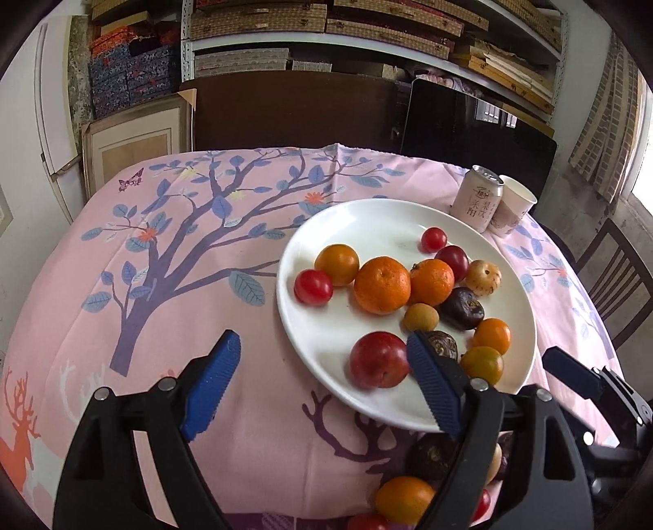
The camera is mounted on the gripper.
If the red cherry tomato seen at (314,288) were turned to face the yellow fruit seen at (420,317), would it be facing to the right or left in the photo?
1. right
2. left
1.
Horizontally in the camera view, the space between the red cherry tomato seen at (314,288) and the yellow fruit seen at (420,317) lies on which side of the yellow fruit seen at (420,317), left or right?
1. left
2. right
1.
